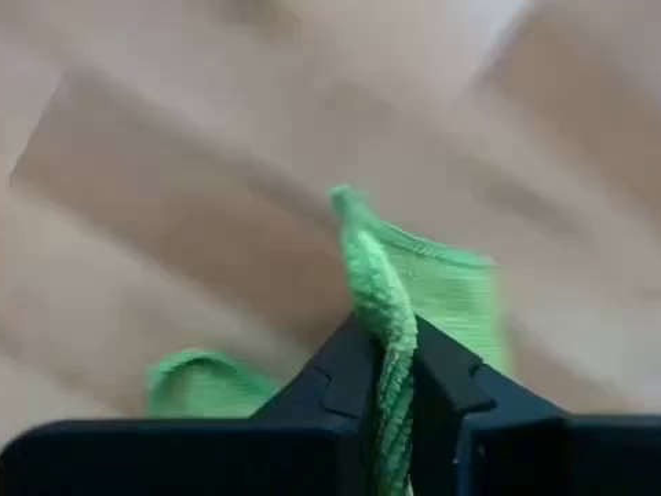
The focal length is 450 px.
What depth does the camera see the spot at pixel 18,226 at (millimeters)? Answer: 136
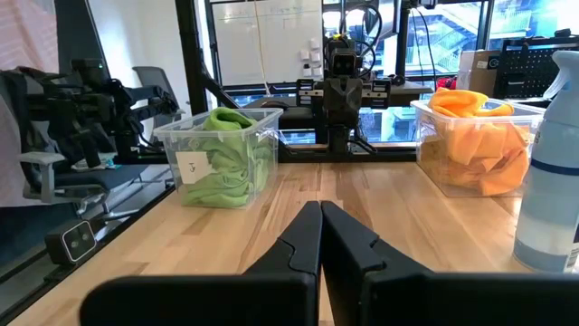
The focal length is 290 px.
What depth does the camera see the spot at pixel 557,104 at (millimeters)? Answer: 300
